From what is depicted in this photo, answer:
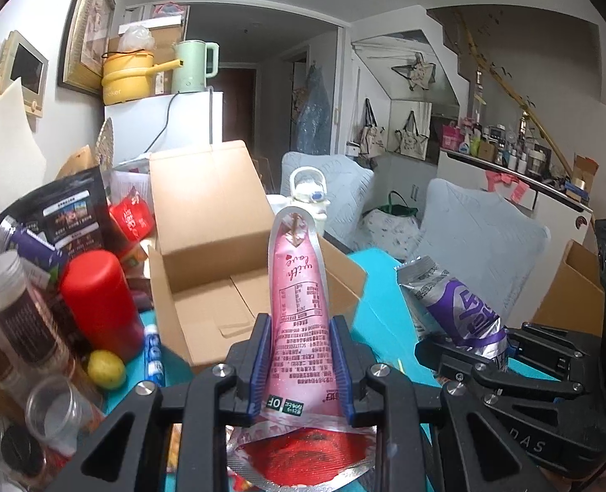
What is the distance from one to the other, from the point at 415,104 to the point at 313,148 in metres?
1.244

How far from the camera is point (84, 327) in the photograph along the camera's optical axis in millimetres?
236

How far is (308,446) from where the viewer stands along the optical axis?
7.2cm

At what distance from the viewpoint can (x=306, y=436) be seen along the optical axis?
0.246ft

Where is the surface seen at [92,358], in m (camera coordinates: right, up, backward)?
(-0.276, -0.144, -0.227)

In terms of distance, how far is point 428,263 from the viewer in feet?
0.480

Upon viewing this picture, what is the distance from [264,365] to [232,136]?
4.071m

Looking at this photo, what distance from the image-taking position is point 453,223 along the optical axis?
707 mm

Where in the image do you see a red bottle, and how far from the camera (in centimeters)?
[98,302], 23.6 centimeters

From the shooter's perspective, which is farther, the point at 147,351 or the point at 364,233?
the point at 364,233

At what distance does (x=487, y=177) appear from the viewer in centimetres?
121.3

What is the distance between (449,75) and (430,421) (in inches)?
82.26

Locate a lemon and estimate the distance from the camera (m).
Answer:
(105, 368), 0.229 m

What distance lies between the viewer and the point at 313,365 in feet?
0.321

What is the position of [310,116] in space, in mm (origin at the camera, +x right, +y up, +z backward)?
(72, 1170, -2107)

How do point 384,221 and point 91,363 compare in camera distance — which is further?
point 384,221

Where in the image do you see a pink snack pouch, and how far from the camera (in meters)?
(299, 290), 0.127 meters

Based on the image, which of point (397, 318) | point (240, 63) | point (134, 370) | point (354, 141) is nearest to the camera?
point (134, 370)

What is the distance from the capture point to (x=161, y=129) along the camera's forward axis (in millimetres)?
839

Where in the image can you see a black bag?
(73, 215)

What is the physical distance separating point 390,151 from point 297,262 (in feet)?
8.240

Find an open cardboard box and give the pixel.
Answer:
[211, 265]
